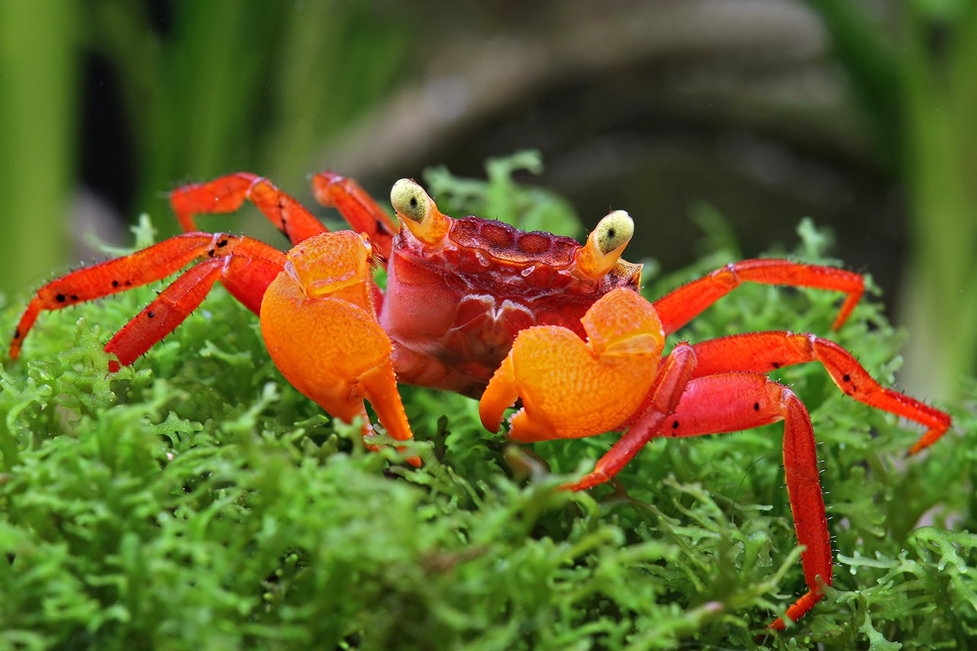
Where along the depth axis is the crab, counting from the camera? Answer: Approximately 8.5 centimeters.
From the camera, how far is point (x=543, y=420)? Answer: The camera is 7.4 centimeters from point (x=543, y=420).
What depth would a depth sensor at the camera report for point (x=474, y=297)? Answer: It's 8.5 centimeters away.
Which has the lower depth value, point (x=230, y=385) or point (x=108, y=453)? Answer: Point (x=108, y=453) is nearer.
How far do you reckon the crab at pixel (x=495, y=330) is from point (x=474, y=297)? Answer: Around 0.3 centimeters, point to point.
